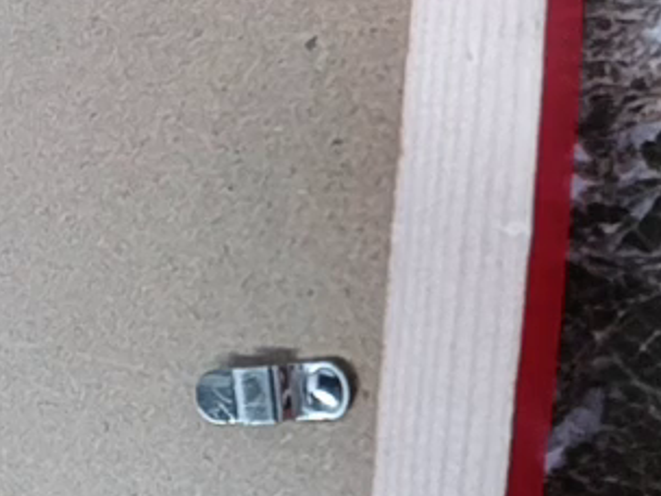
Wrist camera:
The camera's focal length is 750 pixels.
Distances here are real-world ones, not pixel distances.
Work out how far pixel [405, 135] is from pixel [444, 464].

Close to 3.9 centimeters.

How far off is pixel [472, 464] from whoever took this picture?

Roughly 8.0 centimeters.

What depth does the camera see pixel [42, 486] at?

Depth: 12.8 centimeters.

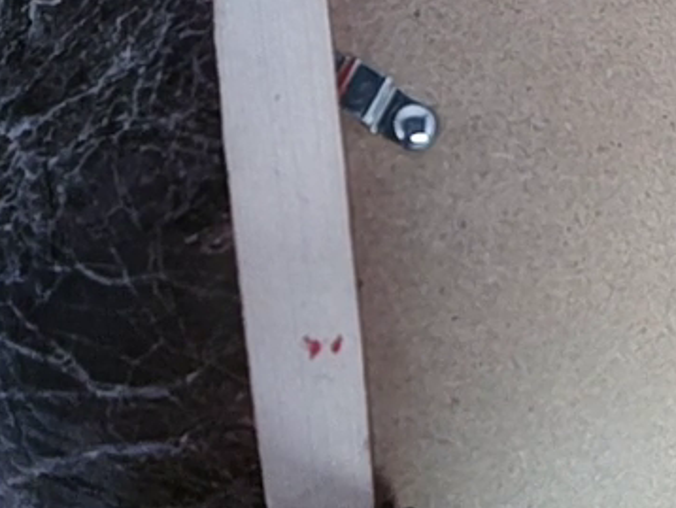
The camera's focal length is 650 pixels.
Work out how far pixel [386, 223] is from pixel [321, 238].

Close to 1.3 centimeters.

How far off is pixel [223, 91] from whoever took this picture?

Roughly 9.1 centimeters.

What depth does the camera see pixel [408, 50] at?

Depth: 10.0 centimeters.

